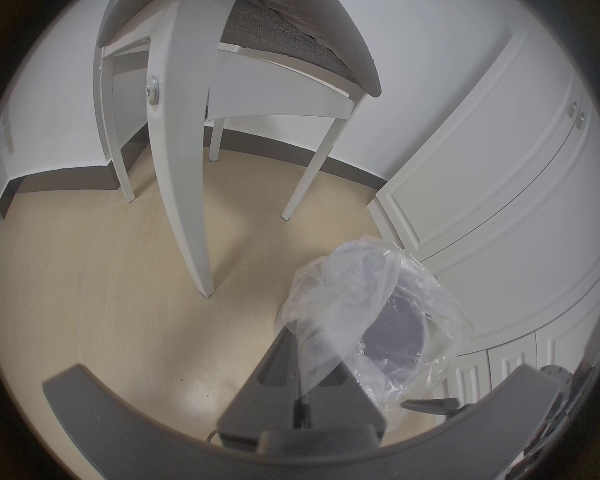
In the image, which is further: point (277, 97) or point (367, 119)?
point (367, 119)

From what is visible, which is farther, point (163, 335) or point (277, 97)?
point (163, 335)

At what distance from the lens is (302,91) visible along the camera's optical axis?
111 mm

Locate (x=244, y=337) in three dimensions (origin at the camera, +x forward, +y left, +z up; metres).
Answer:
(0.309, 0.120, -0.212)

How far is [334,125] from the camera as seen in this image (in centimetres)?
29.8

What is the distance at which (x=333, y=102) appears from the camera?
172mm

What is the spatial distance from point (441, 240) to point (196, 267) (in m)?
0.72

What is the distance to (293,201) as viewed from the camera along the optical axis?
0.47 m

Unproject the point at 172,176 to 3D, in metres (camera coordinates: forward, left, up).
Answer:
(0.079, 0.077, 0.039)

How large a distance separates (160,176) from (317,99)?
0.17 m

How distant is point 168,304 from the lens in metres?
0.27

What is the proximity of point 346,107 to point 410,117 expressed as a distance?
0.71 metres

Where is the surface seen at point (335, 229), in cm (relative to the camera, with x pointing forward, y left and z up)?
(62.5, -13.8, 4.3)

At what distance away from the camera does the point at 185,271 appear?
32.4 centimetres

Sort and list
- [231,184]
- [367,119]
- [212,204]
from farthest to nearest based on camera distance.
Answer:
[367,119], [231,184], [212,204]

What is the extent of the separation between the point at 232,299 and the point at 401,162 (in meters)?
1.13

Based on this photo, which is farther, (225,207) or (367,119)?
(367,119)

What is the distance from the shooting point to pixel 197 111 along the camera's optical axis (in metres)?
0.06

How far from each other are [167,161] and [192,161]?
18mm

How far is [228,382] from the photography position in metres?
0.24

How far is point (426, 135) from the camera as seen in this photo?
0.68 metres

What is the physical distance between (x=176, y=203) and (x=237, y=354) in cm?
32.9

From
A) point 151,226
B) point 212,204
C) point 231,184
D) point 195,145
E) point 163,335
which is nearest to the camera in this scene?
point 195,145
